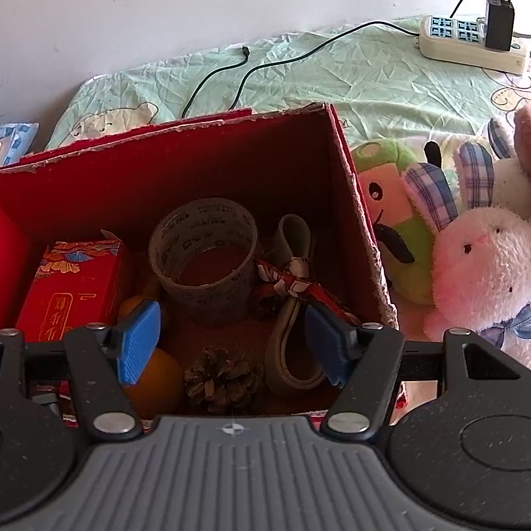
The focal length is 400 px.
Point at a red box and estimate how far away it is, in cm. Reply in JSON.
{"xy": [78, 283], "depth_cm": 29.3}
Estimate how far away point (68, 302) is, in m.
0.28
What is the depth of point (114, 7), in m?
0.57
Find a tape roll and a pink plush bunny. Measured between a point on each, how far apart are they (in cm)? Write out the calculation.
Tape roll: at (209, 223), depth: about 32.4 cm
Pink plush bunny: at (497, 277), depth: about 17.6 cm
Gap across the image: about 16.2 cm
Depth gap = 32.4 - 17.6 = 14.8 cm
Distance = sqrt(gap across the image^2 + depth gap^2) = sqrt(16.2^2 + 14.8^2) = 21.9 cm
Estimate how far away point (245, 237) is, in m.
0.32
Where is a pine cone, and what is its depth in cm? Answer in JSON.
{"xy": [221, 382], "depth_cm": 23.1}
